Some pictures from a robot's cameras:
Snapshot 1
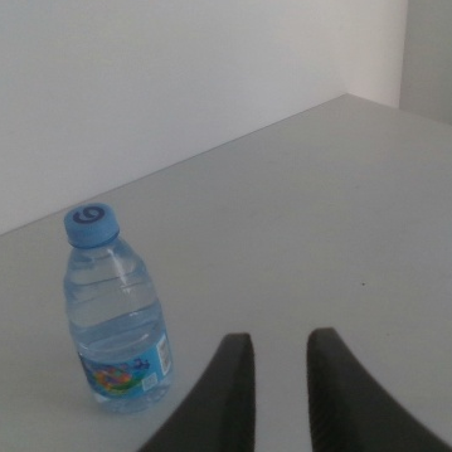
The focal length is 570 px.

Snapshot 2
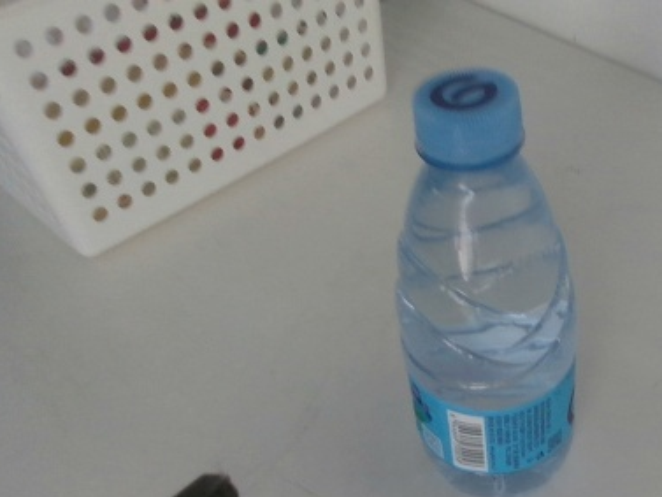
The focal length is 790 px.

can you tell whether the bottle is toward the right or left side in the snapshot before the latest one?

left

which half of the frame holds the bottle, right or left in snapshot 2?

right

